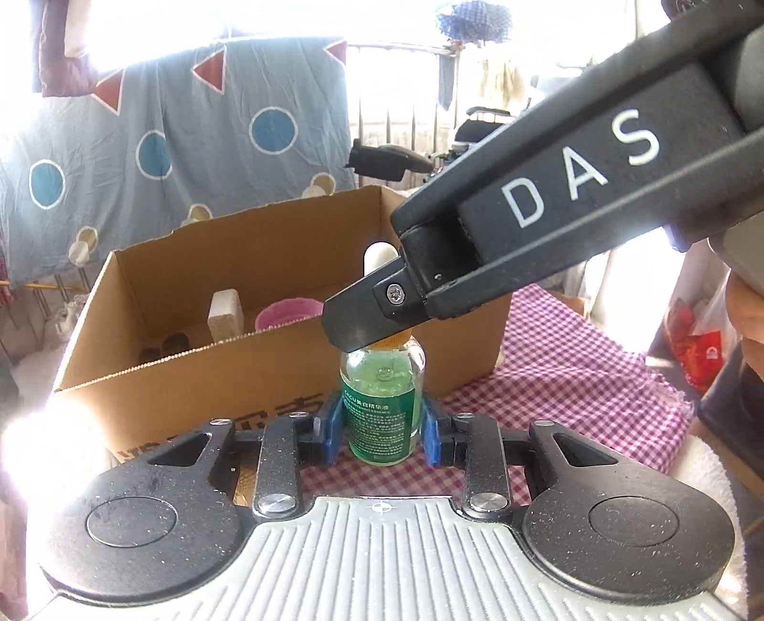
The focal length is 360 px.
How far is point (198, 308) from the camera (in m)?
0.332
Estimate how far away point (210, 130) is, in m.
1.155
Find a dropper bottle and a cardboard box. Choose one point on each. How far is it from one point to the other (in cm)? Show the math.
Dropper bottle: pixel (383, 376), depth ≈ 11.5 cm
Cardboard box: pixel (295, 249), depth ≈ 35.8 cm
Gap across the image ≈ 12.5 cm
Depth gap = 35.8 - 11.5 = 24.3 cm
Total distance = sqrt(gap across the image^2 + depth gap^2) = sqrt(12.5^2 + 24.3^2) = 27.3 cm
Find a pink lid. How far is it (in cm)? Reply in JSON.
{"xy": [292, 309], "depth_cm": 33.5}
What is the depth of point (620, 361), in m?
0.284
